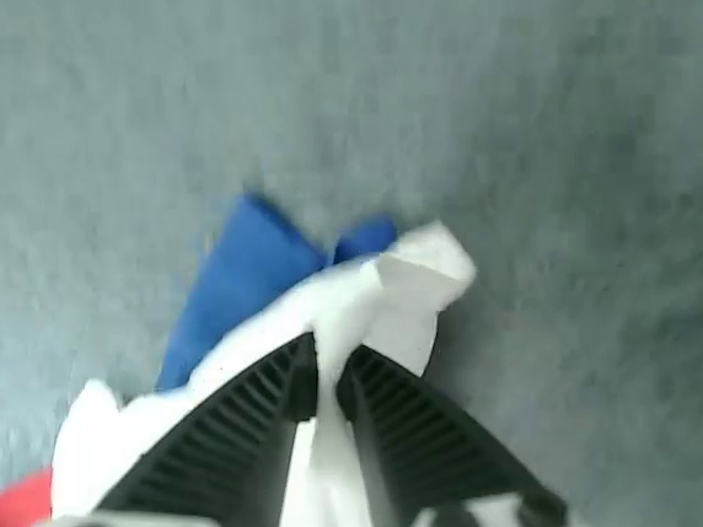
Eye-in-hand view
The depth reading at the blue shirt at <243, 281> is 284 mm.
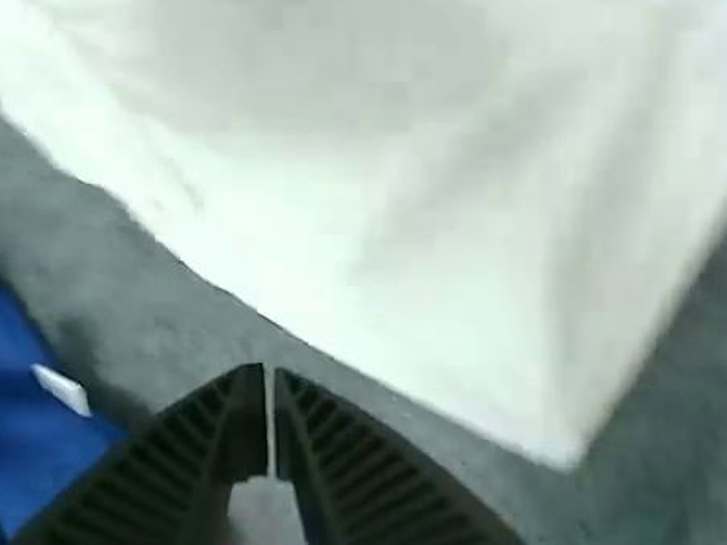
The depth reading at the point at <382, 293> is 217 mm.
